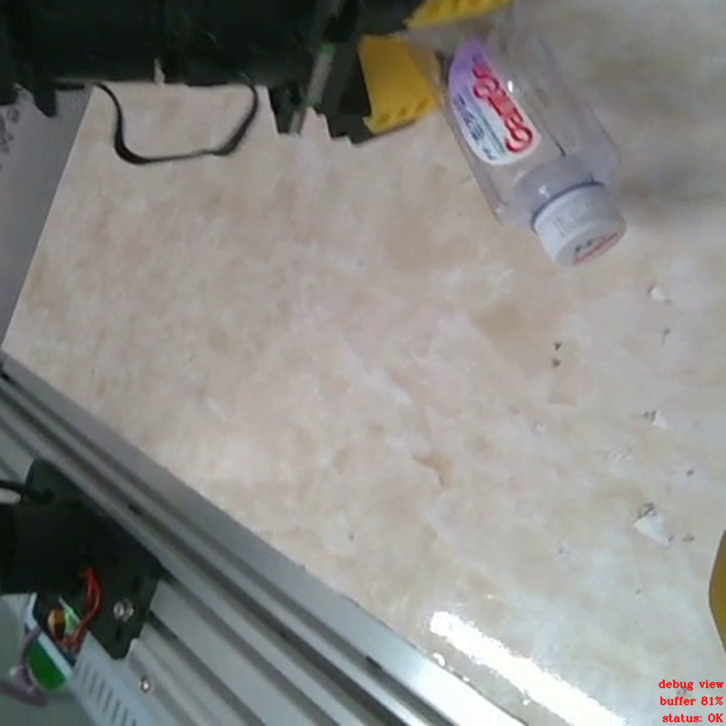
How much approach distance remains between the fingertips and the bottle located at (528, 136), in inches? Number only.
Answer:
8.6
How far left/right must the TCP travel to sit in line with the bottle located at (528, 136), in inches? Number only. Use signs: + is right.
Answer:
+2.8
